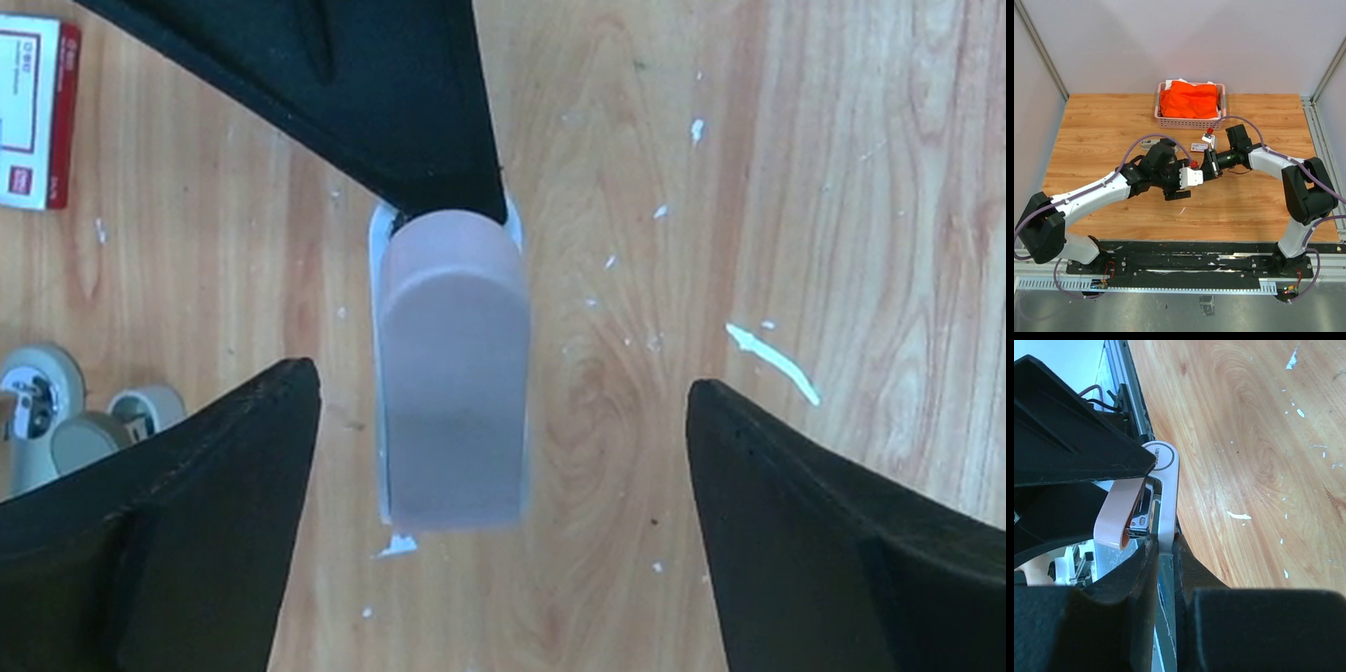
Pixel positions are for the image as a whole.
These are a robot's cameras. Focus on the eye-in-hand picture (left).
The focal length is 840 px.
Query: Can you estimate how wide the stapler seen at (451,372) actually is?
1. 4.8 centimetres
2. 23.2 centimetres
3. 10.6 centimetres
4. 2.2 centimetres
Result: 4. 2.2 centimetres
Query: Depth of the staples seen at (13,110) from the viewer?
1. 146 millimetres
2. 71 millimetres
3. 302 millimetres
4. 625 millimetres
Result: 3. 302 millimetres
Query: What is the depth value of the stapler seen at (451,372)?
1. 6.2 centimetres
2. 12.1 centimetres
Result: 2. 12.1 centimetres
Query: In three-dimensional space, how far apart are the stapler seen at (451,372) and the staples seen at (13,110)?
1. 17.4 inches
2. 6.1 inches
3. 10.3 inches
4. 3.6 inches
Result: 3. 10.3 inches
